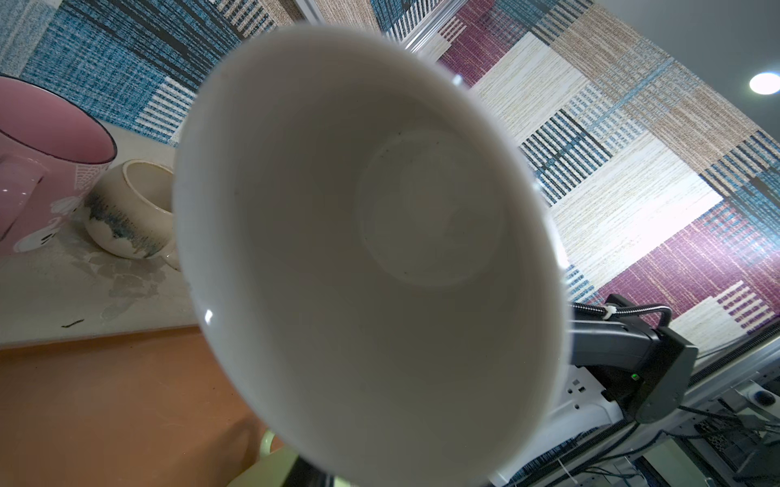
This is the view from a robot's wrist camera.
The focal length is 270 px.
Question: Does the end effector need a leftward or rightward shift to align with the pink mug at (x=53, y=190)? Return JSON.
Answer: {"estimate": "left"}

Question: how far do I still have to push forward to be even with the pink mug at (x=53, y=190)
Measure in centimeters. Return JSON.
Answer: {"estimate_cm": 15.3}

